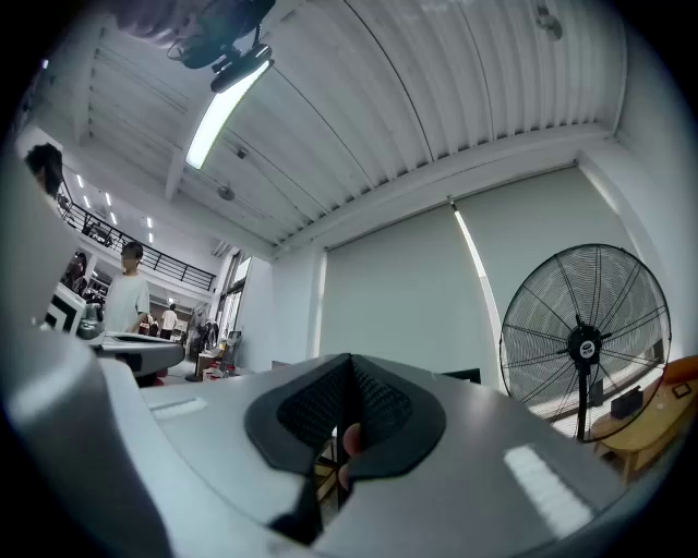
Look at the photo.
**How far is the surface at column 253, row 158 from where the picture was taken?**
The surface at column 253, row 158 sits about 1.39 metres away.

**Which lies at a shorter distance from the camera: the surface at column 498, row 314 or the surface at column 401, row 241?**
The surface at column 498, row 314 is nearer.

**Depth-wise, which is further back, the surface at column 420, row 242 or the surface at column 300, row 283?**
My answer is the surface at column 300, row 283.

